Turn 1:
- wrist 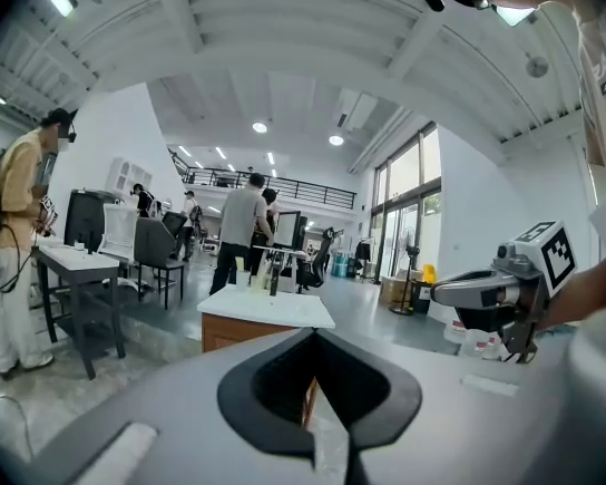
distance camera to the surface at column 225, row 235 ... 1.69m
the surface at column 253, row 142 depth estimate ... 5.95m
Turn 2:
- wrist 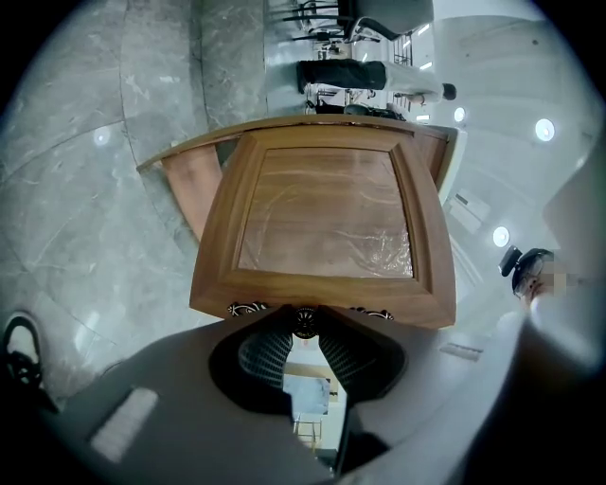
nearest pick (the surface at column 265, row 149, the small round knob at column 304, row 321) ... the small round knob at column 304, row 321
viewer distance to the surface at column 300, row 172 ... 0.15m
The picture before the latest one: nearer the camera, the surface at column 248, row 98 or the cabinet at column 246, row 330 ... the cabinet at column 246, row 330
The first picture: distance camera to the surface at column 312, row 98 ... 4.23m
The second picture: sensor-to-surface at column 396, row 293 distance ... 0.11m
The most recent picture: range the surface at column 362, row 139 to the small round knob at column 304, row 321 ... 0.21m
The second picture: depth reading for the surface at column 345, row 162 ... 0.15m
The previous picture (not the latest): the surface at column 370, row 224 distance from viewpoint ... 5.52m
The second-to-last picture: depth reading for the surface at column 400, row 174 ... 4.28m
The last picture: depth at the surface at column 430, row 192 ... 0.13m
